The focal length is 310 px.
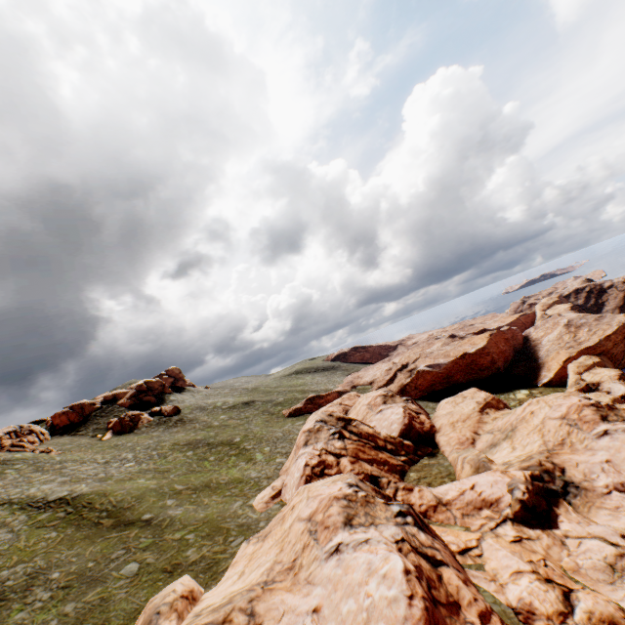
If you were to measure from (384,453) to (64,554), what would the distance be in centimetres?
3032

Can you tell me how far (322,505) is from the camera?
21391 mm

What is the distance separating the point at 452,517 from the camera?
1035 inches

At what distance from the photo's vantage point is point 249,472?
39125 millimetres

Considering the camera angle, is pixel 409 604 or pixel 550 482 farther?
pixel 550 482

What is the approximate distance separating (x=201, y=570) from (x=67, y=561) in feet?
36.7

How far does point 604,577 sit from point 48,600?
118ft

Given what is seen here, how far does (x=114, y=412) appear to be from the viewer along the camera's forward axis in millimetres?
65750

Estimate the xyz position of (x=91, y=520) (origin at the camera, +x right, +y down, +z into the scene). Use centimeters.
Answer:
(-2094, 1973, 2958)

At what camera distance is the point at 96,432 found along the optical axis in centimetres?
6047

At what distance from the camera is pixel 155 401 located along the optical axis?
69.8m

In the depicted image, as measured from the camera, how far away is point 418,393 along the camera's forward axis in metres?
63.0

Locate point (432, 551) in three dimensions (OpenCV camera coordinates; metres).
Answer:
(6.79, 13.56, 17.75)

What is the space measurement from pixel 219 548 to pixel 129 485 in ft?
54.6

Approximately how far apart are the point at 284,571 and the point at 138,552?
1470cm

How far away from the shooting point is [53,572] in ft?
77.7

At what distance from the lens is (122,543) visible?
2658 cm

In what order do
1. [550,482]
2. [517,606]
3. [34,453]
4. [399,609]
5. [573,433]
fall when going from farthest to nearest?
[34,453] → [573,433] → [550,482] → [517,606] → [399,609]

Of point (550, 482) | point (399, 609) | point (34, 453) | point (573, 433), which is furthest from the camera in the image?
point (34, 453)

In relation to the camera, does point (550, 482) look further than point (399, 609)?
Yes

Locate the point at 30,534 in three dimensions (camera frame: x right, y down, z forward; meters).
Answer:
(-25.16, 19.84, 27.91)

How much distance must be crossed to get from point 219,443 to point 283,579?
3455 cm

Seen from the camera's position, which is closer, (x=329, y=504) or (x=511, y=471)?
(x=329, y=504)
